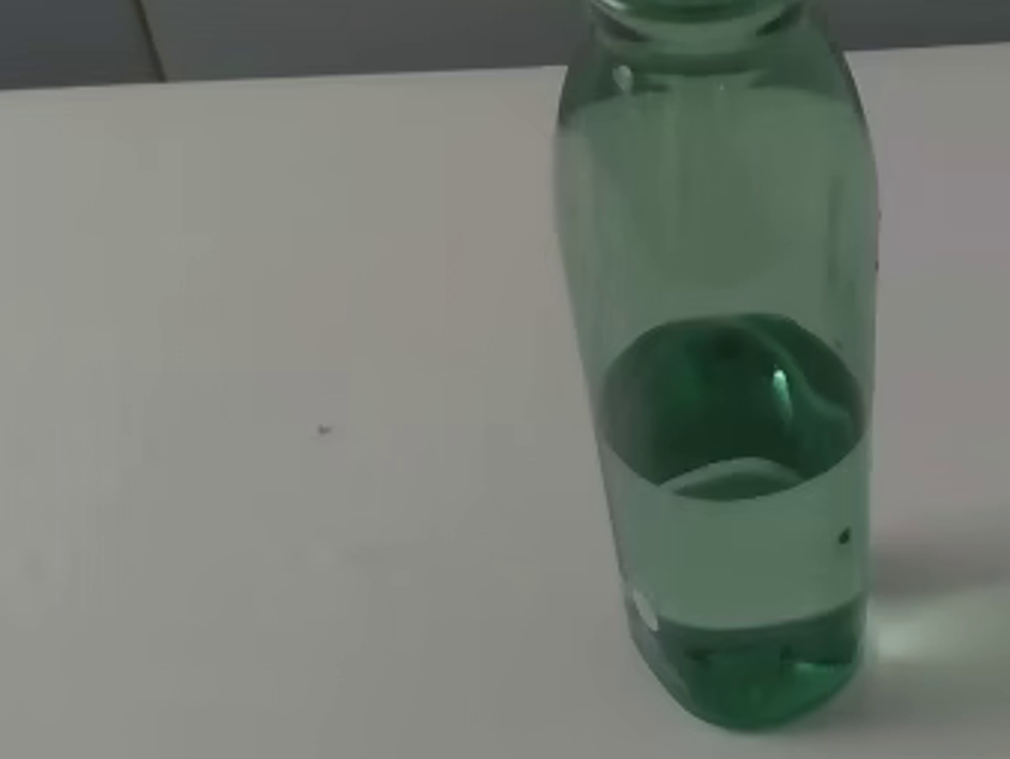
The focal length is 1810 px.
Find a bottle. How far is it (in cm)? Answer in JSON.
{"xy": [715, 147], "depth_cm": 33.9}
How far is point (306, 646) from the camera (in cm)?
48.3
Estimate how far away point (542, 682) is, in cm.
47.3
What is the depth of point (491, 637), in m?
0.483
